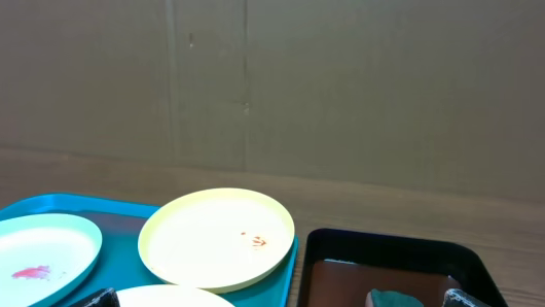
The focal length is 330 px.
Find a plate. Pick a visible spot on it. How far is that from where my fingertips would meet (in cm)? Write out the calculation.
Where the fingertips would meet: pixel (278, 306), depth: about 9.5 cm
Plate: pixel (216, 237), depth: about 42.3 cm
Forward = object depth - fingertip depth = 42.3 - 9.5 = 32.8 cm
Right of the fingertips: about -7.9 cm
Down from the fingertips: about 3.3 cm
Straight-line distance = sqrt(forward^2 + right^2 + down^2) = sqrt(32.8^2 + (-7.9)^2 + 3.3^2) = 33.9 cm
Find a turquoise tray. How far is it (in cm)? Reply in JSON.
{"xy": [120, 272], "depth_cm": 37.4}
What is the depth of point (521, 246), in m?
0.456
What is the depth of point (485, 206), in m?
0.564
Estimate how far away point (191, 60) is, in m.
0.598
